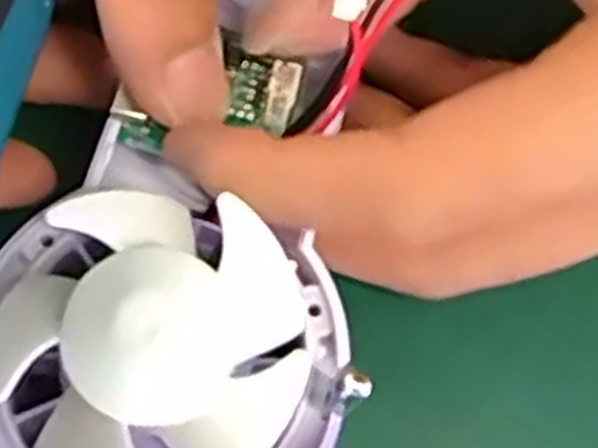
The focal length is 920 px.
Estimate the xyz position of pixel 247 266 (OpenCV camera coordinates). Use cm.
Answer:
(-0.8, 0.7, 14.7)

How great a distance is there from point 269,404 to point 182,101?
0.06 metres

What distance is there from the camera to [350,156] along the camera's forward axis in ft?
0.47

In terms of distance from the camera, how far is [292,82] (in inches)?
6.70

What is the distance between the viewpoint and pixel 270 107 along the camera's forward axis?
17.0 centimetres

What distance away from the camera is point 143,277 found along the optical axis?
0.466ft

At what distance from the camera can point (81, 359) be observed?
138mm

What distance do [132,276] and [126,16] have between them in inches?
1.79

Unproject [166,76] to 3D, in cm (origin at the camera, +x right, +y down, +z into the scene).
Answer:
(-2.4, -2.6, 16.1)

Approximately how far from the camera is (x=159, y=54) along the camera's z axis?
0.16m

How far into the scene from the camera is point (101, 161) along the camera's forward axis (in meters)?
0.17

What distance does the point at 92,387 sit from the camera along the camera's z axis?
0.14m

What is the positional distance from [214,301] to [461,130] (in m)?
0.05

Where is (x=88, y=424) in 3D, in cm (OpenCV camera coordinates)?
(-3.1, 2.9, 13.9)

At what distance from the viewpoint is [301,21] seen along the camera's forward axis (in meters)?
0.17

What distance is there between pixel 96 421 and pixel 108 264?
2.3 centimetres

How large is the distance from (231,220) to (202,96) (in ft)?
0.10
